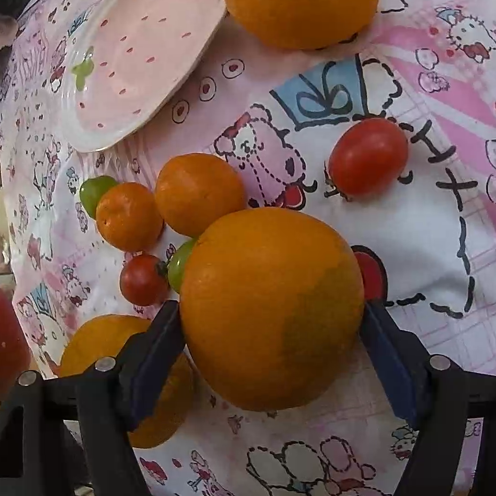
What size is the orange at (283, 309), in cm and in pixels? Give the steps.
Physical size: about 6.6 cm
Endpoints: (179, 309), (363, 309)
Size in the image = 363 - 179 = 184 px
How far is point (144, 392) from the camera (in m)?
0.068
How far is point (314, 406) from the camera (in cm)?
12.6
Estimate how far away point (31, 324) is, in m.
0.256
